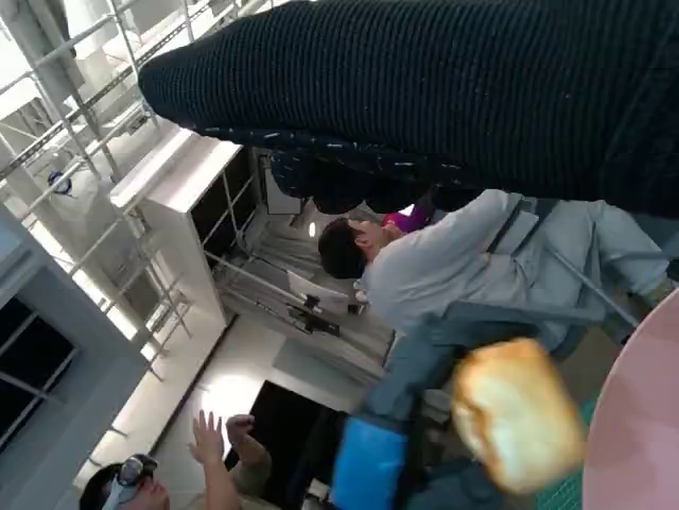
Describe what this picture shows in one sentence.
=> A tilted indoor view shows a dark ribbed shape across the top, a golden-brown item near a pink rounded object, and people in a room with metal frames overhead.
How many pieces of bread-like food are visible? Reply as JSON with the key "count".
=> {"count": 1}
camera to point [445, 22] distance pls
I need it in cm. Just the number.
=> 7.7
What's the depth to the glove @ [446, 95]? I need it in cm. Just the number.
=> 8.0
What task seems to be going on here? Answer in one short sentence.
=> A gripper seems to be handling a food item near some dishware.
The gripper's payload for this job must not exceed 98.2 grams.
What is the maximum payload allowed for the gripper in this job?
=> 98.2 grams
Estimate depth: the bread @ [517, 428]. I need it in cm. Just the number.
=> 15.0
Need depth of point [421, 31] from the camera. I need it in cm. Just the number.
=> 7.9
